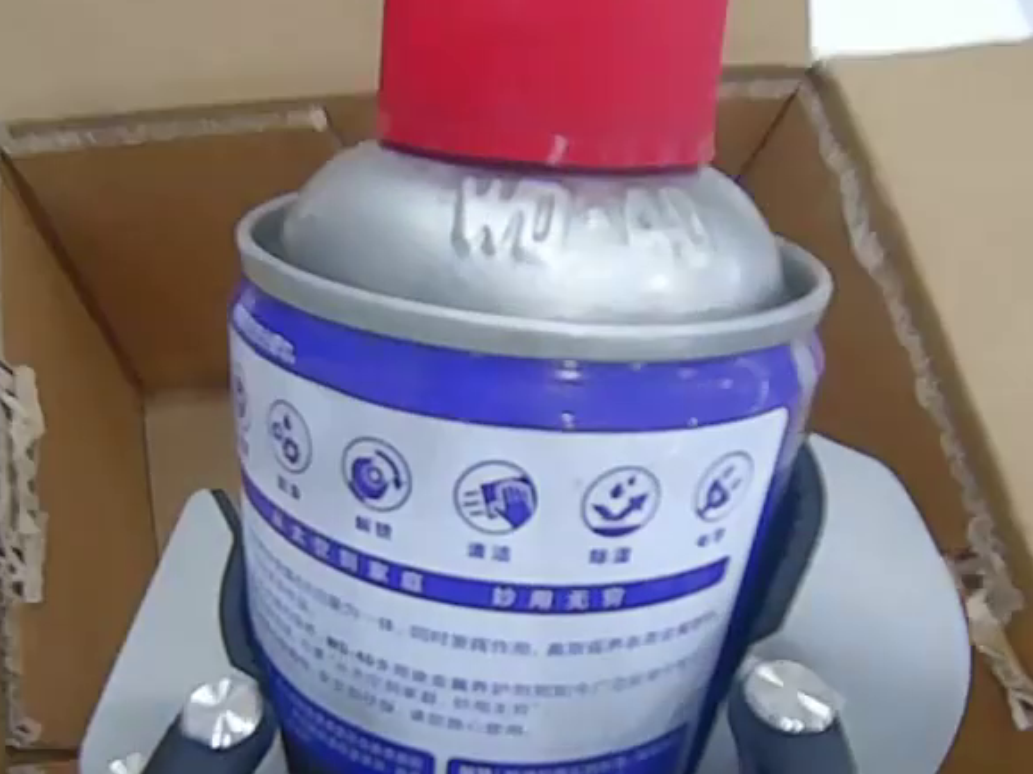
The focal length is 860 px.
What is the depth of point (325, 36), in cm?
21.4
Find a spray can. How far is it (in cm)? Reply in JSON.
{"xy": [525, 364], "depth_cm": 7.2}
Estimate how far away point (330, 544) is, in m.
0.084
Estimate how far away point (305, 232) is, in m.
0.084
